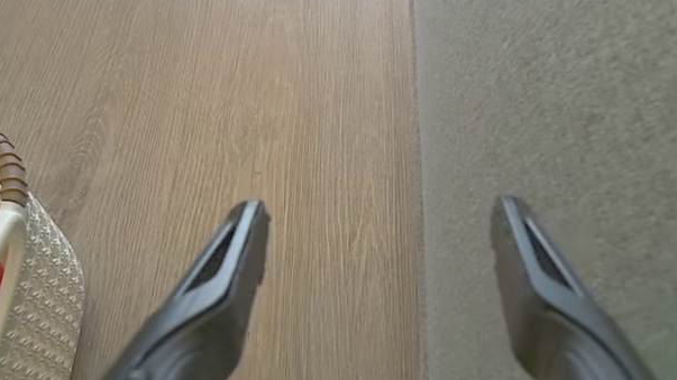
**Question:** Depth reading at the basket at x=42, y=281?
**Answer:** 33.0 centimeters

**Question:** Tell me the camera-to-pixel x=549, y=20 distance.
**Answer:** 14.4 centimeters

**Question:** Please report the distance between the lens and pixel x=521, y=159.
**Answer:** 15.4 centimeters

